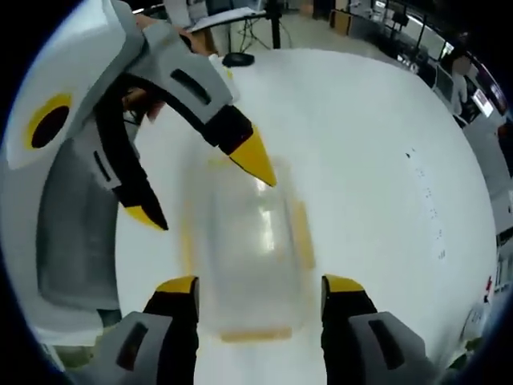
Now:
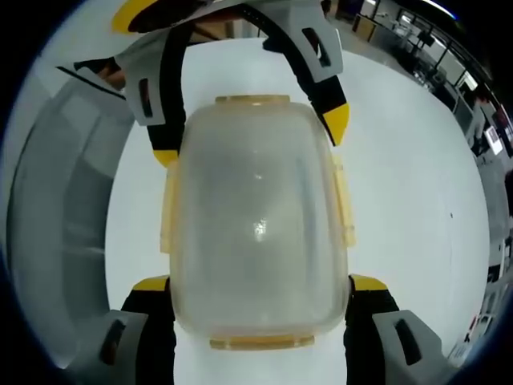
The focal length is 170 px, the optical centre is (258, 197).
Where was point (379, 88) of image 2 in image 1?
[319, 70]
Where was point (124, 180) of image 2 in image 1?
hidden
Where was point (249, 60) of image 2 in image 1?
hidden
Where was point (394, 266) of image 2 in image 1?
[326, 192]
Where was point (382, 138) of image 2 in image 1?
[310, 105]
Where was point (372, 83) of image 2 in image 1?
[312, 68]
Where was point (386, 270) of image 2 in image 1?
[316, 195]
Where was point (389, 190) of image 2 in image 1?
[312, 137]
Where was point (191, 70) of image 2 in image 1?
hidden
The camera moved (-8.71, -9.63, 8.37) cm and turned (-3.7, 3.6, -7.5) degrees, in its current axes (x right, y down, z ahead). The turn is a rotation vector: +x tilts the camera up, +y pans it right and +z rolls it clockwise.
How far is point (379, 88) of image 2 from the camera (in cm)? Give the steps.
In image 1: (319, 70)
Lens distortion: too large to triangulate
Depth by eye: about 25.5 cm
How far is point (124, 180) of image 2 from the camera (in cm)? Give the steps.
In image 1: hidden, so can't triangulate
Depth by eye: about 17.9 cm
